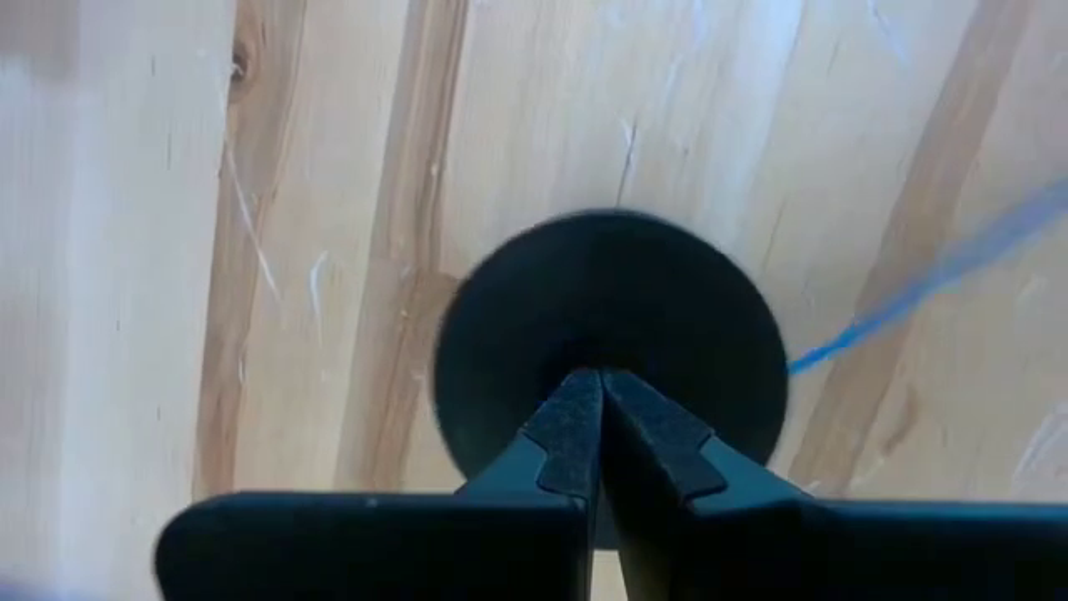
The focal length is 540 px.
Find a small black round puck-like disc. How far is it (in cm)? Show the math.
Pixel: (606, 291)
Edge pixels: (438, 348), (777, 331)
Apparent span = sqrt((777 - 438)^2 + (348 - 331)^2) = 339 px
Actual span: about 8.0 cm
Distance = focal length * actual span / apparent span = 540 * 8.0 / 339 = 12.7 cm
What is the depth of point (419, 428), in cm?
14.0
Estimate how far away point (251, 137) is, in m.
0.134
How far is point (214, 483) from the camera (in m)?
0.150
